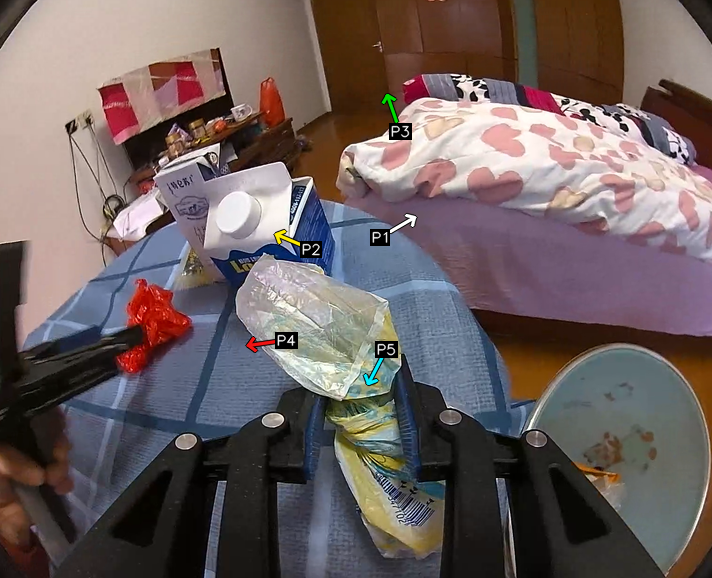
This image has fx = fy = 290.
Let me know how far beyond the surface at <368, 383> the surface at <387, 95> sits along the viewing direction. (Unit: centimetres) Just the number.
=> 288
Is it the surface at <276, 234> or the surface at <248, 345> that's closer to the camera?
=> surface at <276, 234>
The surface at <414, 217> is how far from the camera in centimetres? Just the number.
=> 63
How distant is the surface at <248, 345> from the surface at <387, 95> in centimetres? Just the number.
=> 371
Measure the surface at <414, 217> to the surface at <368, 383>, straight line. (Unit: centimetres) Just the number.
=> 58
